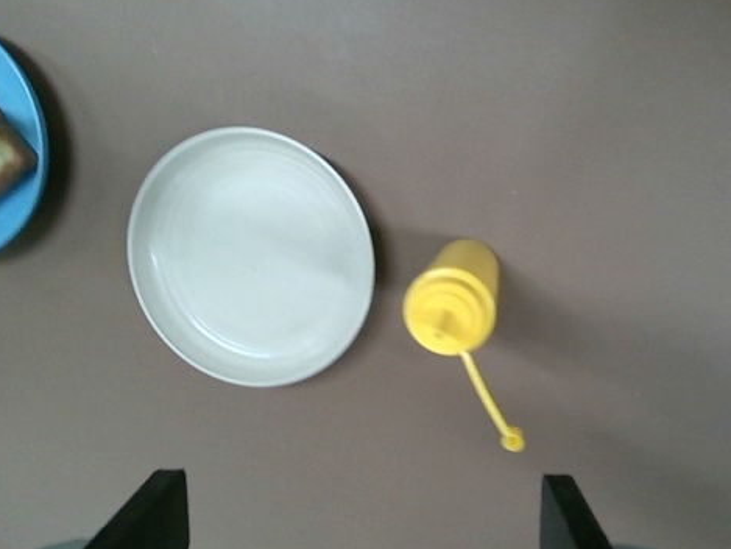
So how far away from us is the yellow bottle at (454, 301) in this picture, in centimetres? 29.9cm
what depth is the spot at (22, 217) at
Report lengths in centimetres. 50.7cm
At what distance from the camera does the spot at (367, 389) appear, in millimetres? 487mm
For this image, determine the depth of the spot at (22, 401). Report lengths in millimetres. 572mm
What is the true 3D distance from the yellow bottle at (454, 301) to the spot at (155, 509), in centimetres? 19.2cm
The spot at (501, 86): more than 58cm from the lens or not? Nope
